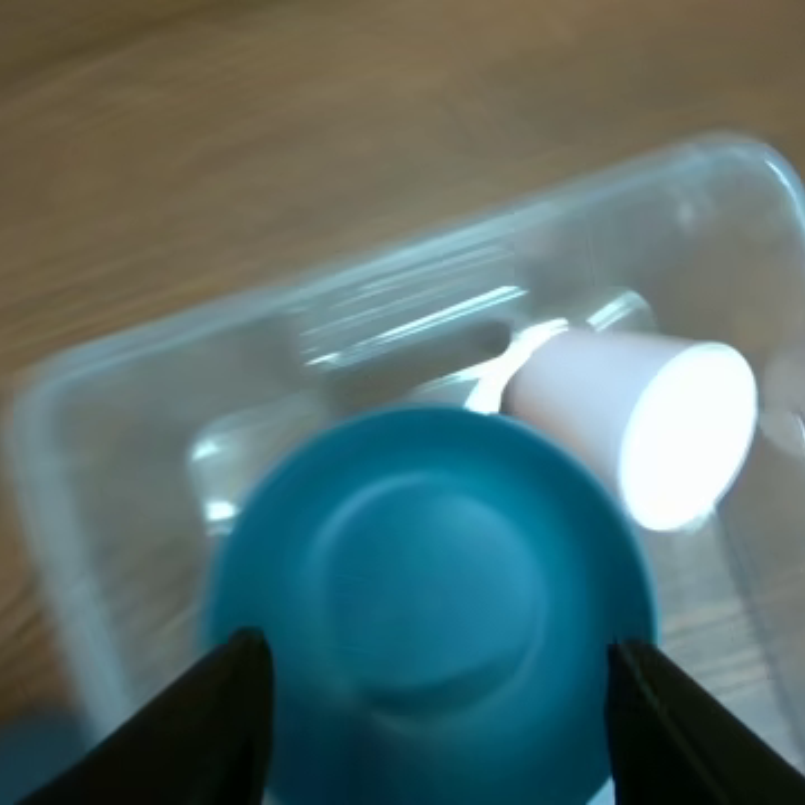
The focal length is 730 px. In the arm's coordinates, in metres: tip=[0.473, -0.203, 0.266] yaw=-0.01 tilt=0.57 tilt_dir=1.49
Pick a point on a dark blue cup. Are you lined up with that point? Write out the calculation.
Dark blue cup: pixel (430, 566)
Where the gripper would land: (418, 540)
Gap right in the image ≈ 0.005 m
Gap up in the image ≈ -0.012 m
Image right, in the arm's axes = (cos(yaw), sin(yaw)) = (cos(-0.01), sin(-0.01)) = (1.000, -0.010)
Image up, in the arm's axes = (-sin(yaw), cos(yaw)) = (0.010, 1.000)
Move = gap right × image right + gap up × image up = 0.005 × (1.000, -0.010) + (-0.012) × (0.010, 1.000) = (0.005, -0.012) m
Goal = tip + move = (0.473, -0.203) + (0.005, -0.012) = (0.478, -0.215) m
Distance to move = √(0.005² + (-0.012)²) = 0.013 m
Lined up (within 0.02 m)? 0.013 < 0.02, so yes
